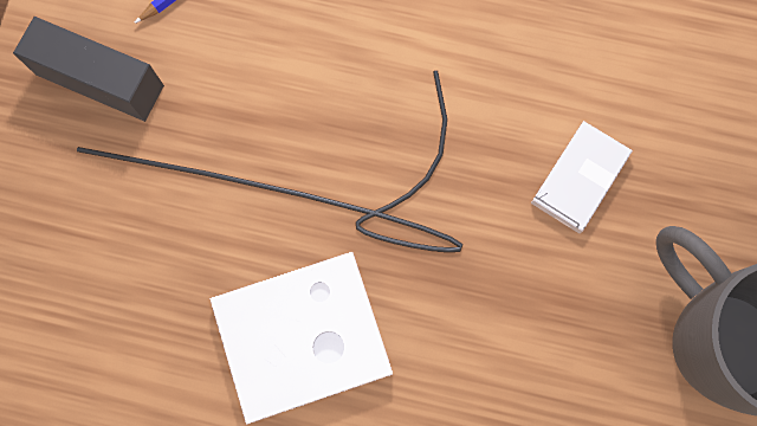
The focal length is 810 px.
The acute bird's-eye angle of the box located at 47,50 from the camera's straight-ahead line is 67°.
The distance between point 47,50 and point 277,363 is 0.245 meters.
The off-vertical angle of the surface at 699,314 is 2°.
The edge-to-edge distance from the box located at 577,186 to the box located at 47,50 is 0.257 meters.
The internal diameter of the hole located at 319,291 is 0.013 meters.
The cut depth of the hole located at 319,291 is 0.004 meters.
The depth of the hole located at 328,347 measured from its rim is 0.009 meters.
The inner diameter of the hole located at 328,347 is 0.020 meters.
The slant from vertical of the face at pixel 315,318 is 90°.
